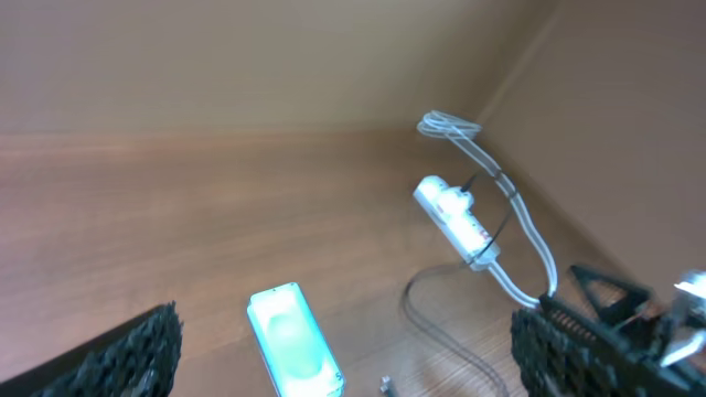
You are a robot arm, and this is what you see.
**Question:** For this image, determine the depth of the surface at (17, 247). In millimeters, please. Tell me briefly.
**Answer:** 399 mm or so.

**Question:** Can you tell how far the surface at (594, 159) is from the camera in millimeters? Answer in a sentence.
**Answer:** The surface at (594, 159) sits about 835 mm away.

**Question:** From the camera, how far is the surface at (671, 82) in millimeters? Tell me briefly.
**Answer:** 703 mm, roughly.

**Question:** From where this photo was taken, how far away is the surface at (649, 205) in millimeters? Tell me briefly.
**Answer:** Roughly 763 mm.

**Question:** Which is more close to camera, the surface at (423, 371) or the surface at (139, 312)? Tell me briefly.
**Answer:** The surface at (139, 312).

